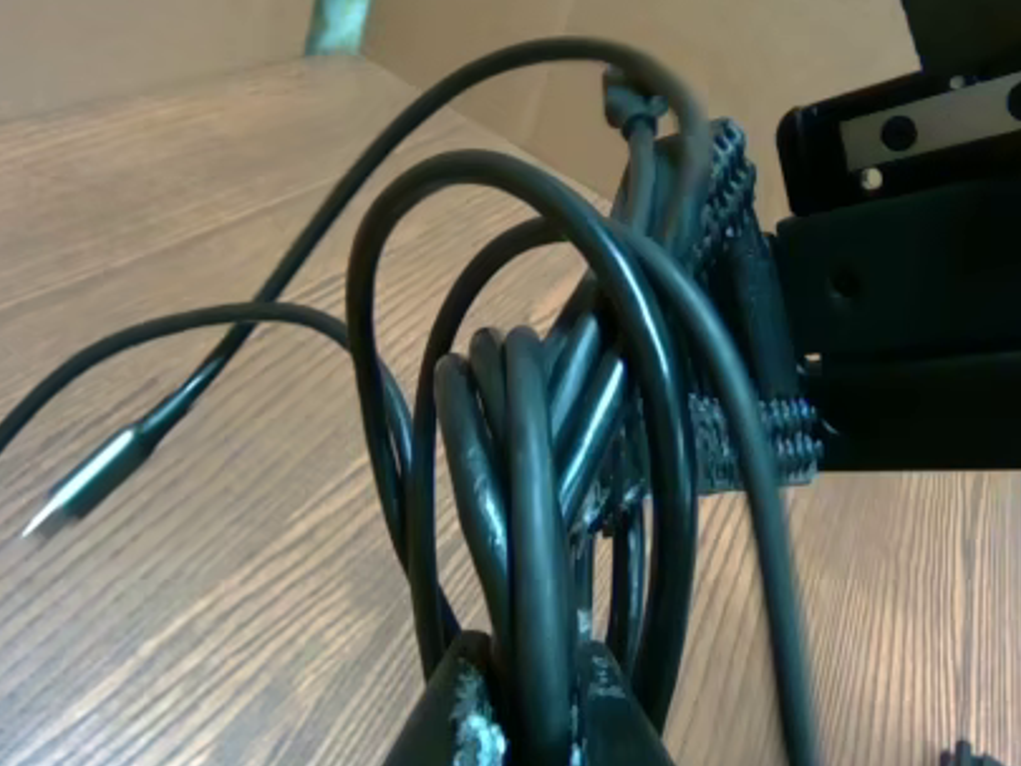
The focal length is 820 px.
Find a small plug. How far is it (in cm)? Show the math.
Position in the image: (124, 452)
Endpoints: (32, 533), (145, 436)
Span in the image = sqrt((145 - 32)^2 + (533 - 436)^2) = 149 px
True span ≈ 7.0 cm
Distance = focal length * true span / span in the image = 820 * 7.0 / 149 = 38.5 cm
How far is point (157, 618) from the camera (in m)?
0.365
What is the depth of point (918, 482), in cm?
65.9
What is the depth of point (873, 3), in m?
0.651
